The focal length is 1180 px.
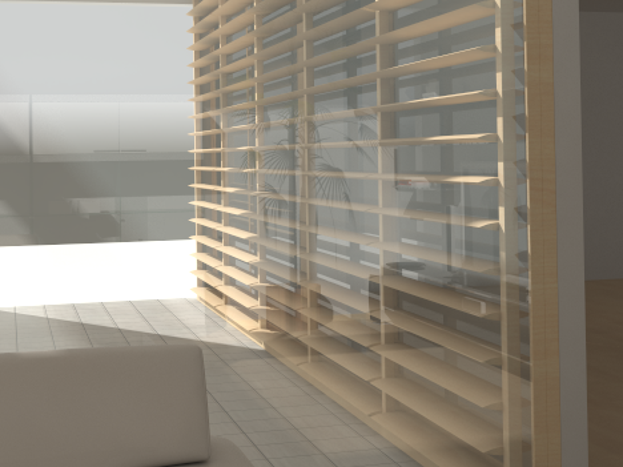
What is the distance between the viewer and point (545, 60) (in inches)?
156

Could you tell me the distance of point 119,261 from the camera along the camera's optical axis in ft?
12.0

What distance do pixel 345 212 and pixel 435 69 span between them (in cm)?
56

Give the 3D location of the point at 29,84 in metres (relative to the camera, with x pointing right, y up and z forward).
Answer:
(-0.84, 0.45, 3.55)

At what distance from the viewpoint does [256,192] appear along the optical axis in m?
3.74

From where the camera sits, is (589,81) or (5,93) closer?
(5,93)

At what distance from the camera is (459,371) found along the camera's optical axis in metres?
3.95

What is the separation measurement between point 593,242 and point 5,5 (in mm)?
9126

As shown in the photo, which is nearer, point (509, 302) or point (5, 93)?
point (5, 93)

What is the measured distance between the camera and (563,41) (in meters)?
3.97

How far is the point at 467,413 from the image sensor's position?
3.96 m

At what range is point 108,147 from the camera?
3618 mm

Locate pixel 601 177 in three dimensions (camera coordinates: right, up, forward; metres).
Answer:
(2.92, 0.56, 11.79)

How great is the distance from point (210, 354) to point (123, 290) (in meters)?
0.34

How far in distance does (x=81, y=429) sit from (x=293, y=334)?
1129 mm

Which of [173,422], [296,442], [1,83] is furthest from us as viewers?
[296,442]

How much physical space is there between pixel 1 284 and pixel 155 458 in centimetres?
102

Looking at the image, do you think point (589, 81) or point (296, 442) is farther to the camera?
point (589, 81)

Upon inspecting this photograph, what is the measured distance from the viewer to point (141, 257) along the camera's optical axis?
3.66m

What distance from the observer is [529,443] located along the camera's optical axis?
158 inches

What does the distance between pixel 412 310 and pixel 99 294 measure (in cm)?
101

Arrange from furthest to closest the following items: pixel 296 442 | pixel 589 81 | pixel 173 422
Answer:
pixel 589 81 > pixel 296 442 > pixel 173 422

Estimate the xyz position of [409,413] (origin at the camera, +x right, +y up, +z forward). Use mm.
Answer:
(321, -583, 3911)
